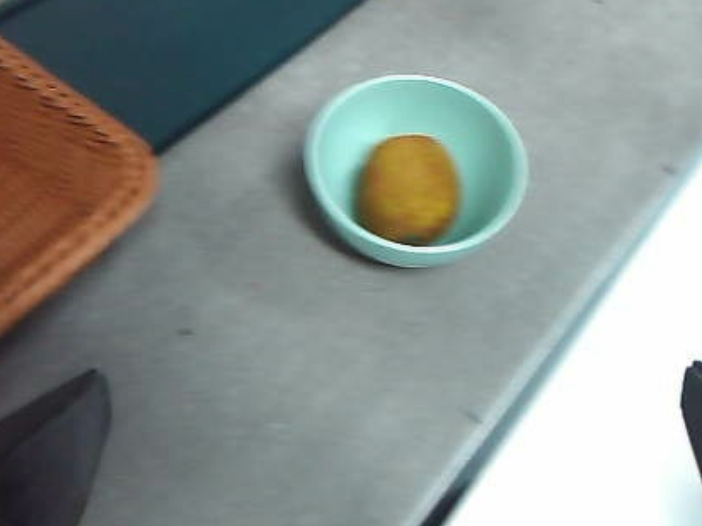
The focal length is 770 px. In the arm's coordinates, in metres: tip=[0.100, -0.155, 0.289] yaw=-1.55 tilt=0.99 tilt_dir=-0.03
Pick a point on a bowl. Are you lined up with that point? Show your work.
Bowl: at (416, 171)
Where the gripper would land if lowered straight down: below the image
Error right in the image ≈ 0.026 m
Error up in the image ≈ 0.220 m
Image right, in the arm's axes = (cos(yaw), sin(yaw)) = (cos(-1.55), sin(-1.55)) = (0.021, -1.000)
Image up, in the arm's axes = (-sin(yaw), cos(yaw)) = (1.000, 0.021)
Move = error right × image right + error up × image up = 0.026 × (0.021, -1.000) + 0.220 × (1.000, 0.021) = (0.221, -0.021) m
Goal = tip + move = (0.100, -0.155) + (0.221, -0.021) = (0.321, -0.176) m
Length of the move = √(0.221² + (-0.021)²) = 0.222 m
Lined up (within 0.02 m)? 0.222 ≥ 0.02, so no
